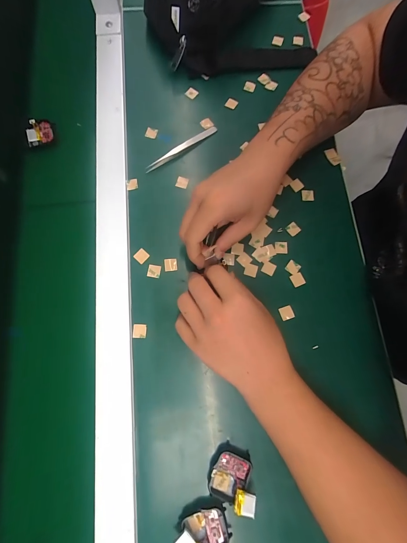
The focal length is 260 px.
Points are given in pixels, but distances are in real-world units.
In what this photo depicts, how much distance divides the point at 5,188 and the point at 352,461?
41.16 inches

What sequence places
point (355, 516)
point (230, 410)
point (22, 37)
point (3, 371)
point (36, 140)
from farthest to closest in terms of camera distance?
point (22, 37) → point (3, 371) → point (36, 140) → point (230, 410) → point (355, 516)

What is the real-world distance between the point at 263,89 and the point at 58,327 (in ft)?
2.208

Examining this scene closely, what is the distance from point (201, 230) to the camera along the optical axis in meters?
0.268

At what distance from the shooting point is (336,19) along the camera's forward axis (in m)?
0.989

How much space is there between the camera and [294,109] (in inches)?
11.56

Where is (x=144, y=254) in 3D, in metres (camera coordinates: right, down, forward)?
(-0.074, -0.021, 0.327)

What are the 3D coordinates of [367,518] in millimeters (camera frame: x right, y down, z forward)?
(135, 203, 214)

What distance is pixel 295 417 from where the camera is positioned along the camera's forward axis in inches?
9.16

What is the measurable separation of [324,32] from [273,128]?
44.73 inches

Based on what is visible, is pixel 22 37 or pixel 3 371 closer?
pixel 3 371

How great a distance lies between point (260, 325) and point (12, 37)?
160.1 centimetres

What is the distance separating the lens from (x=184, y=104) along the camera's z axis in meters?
0.392

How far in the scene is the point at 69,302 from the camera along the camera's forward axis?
668mm

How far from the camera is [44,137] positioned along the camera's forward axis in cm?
36.3

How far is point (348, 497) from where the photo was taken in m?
0.220

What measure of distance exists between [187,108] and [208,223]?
23.6 cm

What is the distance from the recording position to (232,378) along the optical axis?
24.6 cm

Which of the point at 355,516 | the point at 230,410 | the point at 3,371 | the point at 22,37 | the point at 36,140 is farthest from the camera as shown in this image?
the point at 22,37

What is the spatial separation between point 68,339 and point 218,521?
0.540 meters

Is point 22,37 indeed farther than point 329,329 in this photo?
Yes

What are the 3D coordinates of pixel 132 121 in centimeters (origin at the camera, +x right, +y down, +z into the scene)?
(-10.2, -21.5, 37.5)

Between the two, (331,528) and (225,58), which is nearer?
(331,528)
